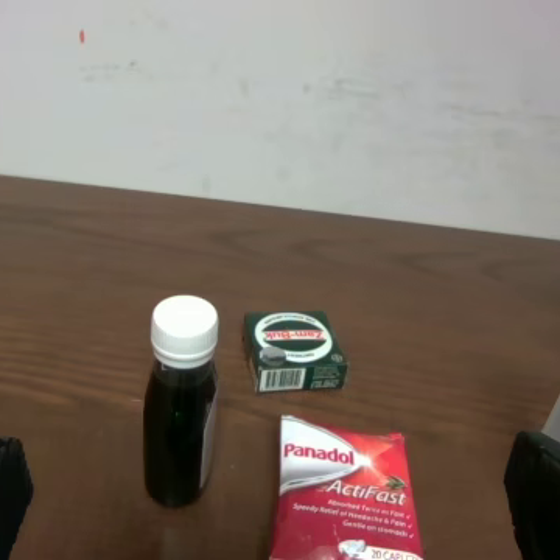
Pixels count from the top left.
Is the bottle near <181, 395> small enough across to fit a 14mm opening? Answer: Nope.
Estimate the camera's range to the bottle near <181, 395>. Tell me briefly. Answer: 229mm, roughly.
